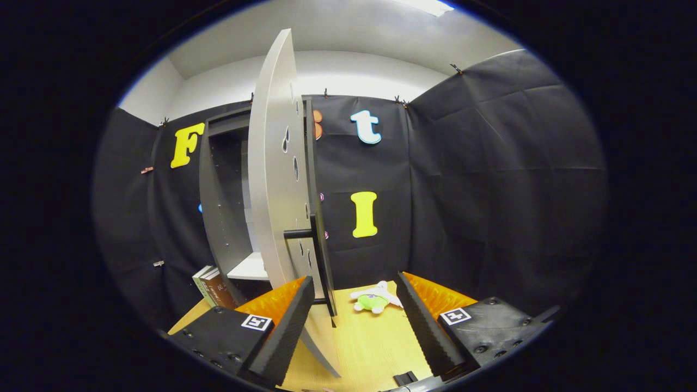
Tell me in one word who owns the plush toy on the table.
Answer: Unknown.
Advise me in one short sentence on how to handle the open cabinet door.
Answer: Hold it by the black handle and swing it slowly.
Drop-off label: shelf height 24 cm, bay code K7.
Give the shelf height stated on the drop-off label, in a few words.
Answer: 24 cm
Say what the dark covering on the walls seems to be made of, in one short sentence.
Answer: It seems to be made of black fabric.
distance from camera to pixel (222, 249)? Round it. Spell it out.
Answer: Twenty inches
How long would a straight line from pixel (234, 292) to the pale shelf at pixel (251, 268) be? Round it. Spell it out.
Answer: Six inches
